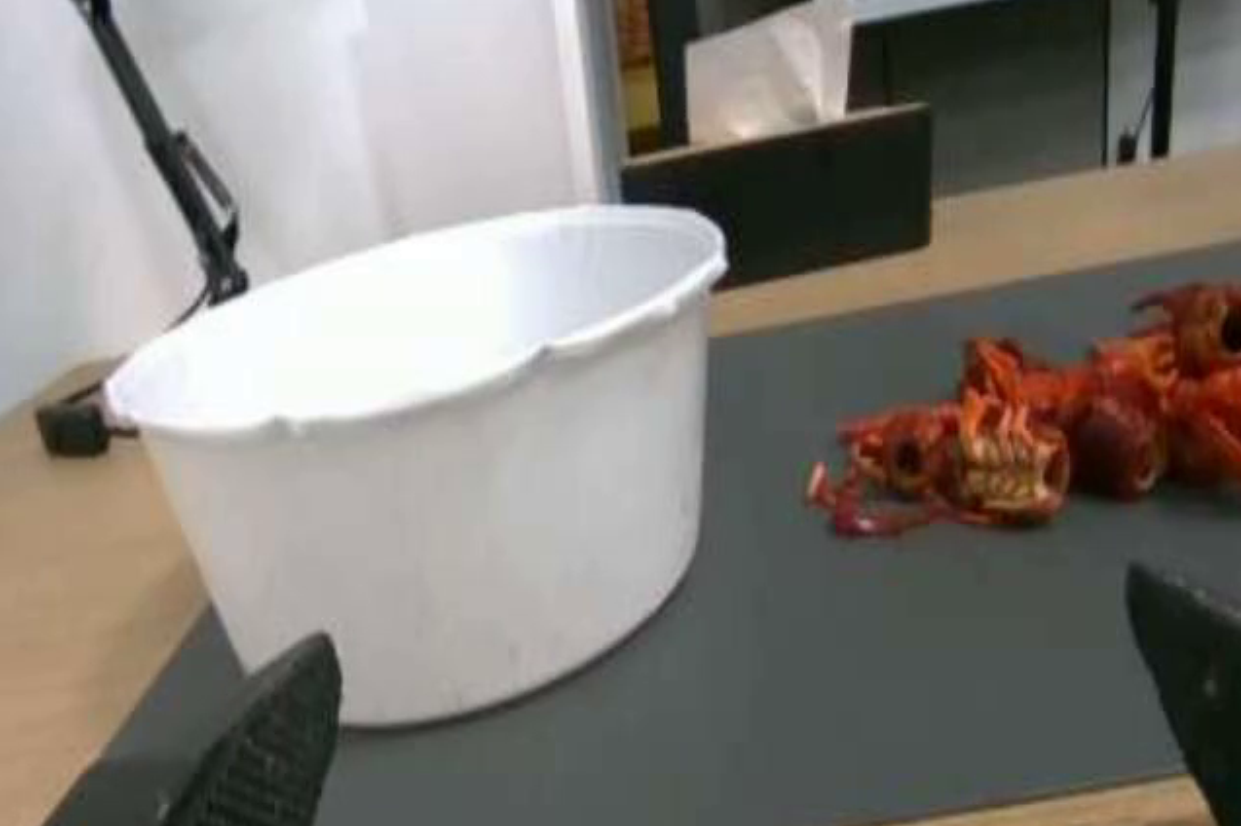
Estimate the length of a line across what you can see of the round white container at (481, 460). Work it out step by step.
Physical span ≈ 17.7 cm
Edge pixels: (193, 556), (707, 385)
Apparent span = sqrt((707 - 193)^2 + (556 - 385)^2) = 542 px
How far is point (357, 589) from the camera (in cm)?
28.8
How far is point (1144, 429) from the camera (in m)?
0.360
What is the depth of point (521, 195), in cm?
82.5
